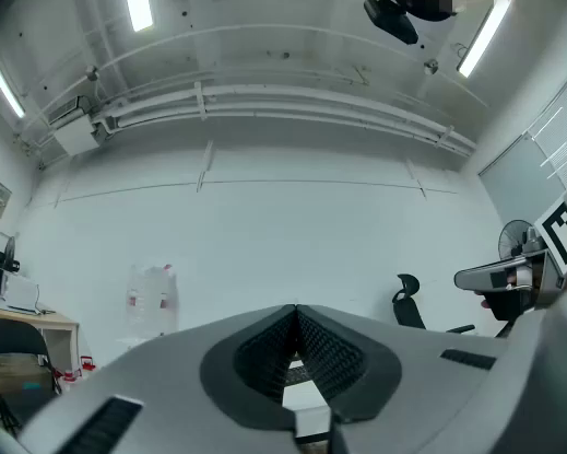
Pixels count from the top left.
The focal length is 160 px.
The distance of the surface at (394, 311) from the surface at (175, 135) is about 3.134 m.
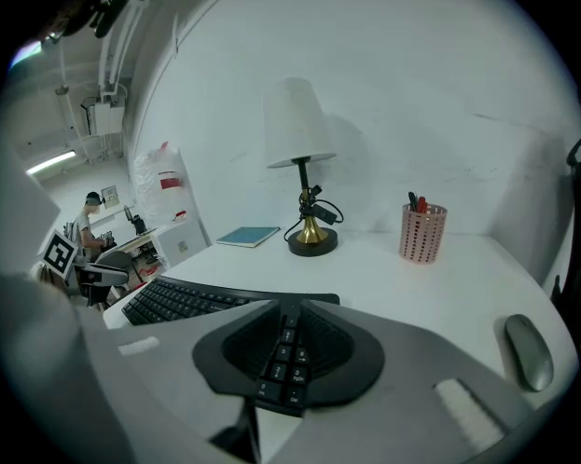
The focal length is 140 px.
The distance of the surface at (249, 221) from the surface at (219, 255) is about 0.231 m.
